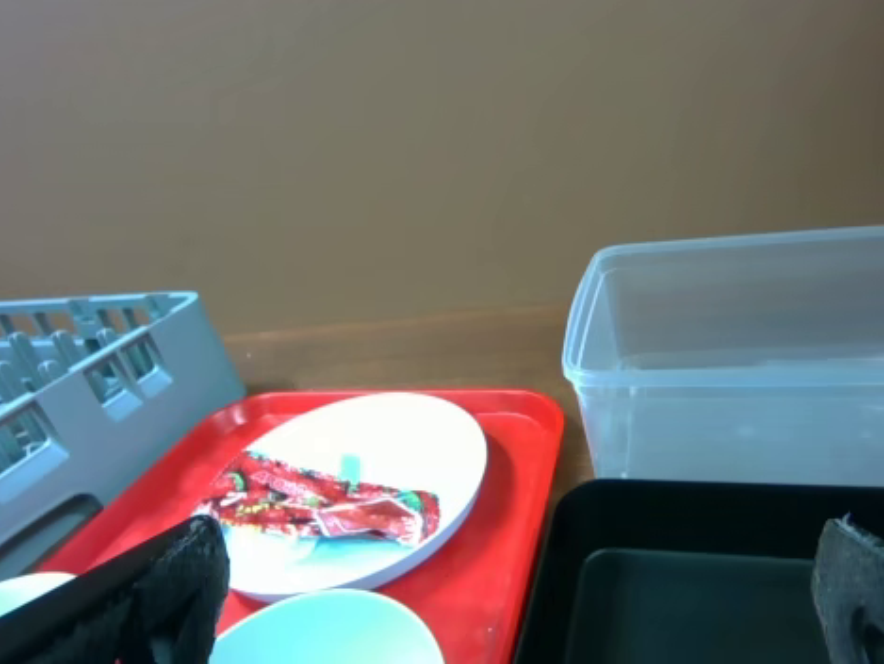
Tell me the distance from the camera to the red tray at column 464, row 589. (Unit: cm) Leave out the unit.
Answer: 31.6
My fingers need to get to the white plate at column 343, row 625. Left or right, up or down, forward or back, by how much each? (Unit: cm) Leave out the unit. Count left and up and forward as positive.
Answer: 7.7, -15.7, 11.3
vertical gripper-frame offset to the red tray? (Unit: cm) Leave out the unit. Count up as positive.
Answer: -18.6
Relative to my fingertips, how far to the side is the red tray? (Unit: cm) Leave out the unit. Use signs: + is left.
Answer: 3.0
